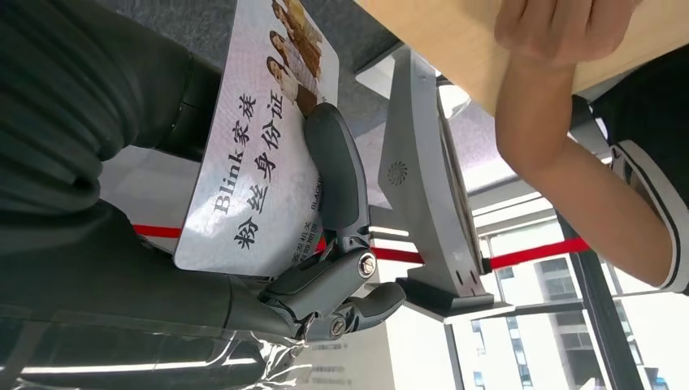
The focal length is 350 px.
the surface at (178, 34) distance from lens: 138 centimetres.
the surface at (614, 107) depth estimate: 74 centimetres.
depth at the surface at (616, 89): 72 centimetres.
